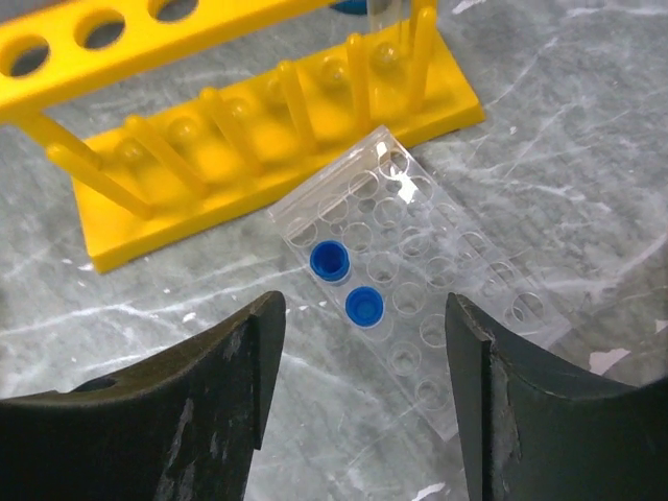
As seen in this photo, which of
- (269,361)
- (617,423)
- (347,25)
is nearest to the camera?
(617,423)

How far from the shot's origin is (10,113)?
196 mm

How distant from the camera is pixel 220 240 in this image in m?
0.26

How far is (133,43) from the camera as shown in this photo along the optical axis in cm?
19.2

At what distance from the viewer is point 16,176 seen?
0.29 m

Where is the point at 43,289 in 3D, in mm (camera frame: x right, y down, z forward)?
(-159, 22, 266)

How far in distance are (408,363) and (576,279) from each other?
0.10 m

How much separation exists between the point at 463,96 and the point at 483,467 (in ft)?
0.70

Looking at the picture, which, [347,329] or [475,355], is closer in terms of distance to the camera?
[475,355]

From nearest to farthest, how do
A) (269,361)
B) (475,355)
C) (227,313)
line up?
(475,355) < (269,361) < (227,313)

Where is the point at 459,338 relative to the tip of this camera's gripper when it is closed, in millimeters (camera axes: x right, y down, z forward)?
(23, 5, -31)

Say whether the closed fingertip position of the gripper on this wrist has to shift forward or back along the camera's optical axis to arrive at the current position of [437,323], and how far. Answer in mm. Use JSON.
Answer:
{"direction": "forward", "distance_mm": 80}

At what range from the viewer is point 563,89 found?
261 mm

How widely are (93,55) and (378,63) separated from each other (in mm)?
147

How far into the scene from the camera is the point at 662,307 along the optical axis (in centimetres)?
21.7

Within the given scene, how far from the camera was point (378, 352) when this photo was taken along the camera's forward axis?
229mm

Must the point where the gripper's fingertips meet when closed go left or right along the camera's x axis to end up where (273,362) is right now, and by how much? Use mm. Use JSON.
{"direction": "left", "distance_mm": 28}

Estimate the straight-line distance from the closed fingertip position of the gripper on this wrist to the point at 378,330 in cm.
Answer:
8.8

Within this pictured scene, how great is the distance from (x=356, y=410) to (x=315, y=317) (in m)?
0.05

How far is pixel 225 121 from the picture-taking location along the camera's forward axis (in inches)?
8.25

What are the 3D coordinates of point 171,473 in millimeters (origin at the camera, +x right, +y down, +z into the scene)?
(-25, 35, 74)

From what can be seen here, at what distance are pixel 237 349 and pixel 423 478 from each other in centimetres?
15.0

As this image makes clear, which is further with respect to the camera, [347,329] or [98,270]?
[98,270]

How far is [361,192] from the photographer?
255 millimetres

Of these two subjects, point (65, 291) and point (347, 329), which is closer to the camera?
point (347, 329)

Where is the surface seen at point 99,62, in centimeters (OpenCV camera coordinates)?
(-9.4, -7.6, 19.1)

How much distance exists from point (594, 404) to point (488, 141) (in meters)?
0.24
